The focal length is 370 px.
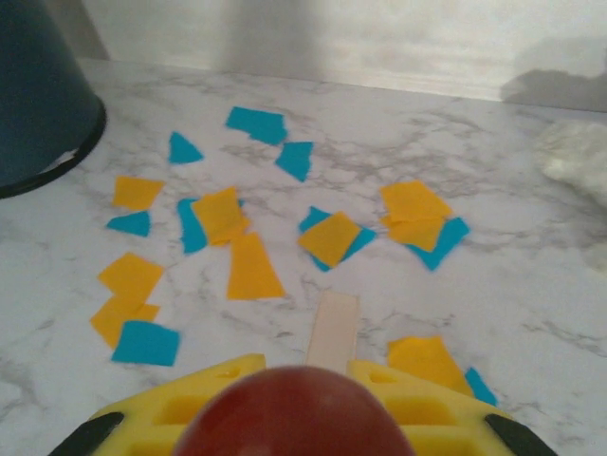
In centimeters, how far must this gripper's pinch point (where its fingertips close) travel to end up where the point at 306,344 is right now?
24.2

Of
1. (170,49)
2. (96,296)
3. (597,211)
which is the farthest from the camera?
(170,49)

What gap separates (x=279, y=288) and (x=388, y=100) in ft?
1.08

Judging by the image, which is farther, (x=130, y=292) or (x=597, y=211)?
(x=597, y=211)

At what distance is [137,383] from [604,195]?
498mm

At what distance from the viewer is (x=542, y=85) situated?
0.50 metres

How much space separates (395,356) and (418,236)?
134mm

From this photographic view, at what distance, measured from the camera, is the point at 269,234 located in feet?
1.33

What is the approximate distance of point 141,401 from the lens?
0.07 metres

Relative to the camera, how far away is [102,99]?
54.9 cm

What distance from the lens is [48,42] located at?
1.342 ft

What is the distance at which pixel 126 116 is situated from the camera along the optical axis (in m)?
0.53

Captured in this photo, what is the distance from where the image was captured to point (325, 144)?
0.48m

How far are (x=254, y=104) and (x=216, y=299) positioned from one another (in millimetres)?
301

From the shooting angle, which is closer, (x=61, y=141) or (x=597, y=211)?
(x=597, y=211)

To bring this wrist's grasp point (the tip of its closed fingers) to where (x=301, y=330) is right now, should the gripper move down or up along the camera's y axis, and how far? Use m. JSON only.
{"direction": "down", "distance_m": 0.055}

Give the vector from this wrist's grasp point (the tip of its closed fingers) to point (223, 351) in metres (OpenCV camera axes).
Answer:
(-0.072, 0.071, 0.240)

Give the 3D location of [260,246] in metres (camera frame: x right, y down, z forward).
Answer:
(-0.045, 0.016, 0.395)

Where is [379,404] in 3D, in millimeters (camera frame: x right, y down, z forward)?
(14, 31, 67)

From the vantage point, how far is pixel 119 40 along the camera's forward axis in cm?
57.5

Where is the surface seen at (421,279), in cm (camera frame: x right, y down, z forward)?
(11.7, 4.8, 37.0)

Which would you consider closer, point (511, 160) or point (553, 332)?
point (553, 332)

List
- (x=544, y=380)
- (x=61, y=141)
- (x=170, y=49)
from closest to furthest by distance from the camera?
(x=544, y=380) < (x=61, y=141) < (x=170, y=49)

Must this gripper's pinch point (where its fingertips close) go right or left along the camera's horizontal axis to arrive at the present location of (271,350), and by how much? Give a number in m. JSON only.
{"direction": "left", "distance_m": 0.029}

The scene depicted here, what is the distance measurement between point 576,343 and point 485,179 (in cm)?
20.0

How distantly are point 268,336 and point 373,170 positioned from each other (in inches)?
9.33

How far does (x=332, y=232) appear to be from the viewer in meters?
0.40
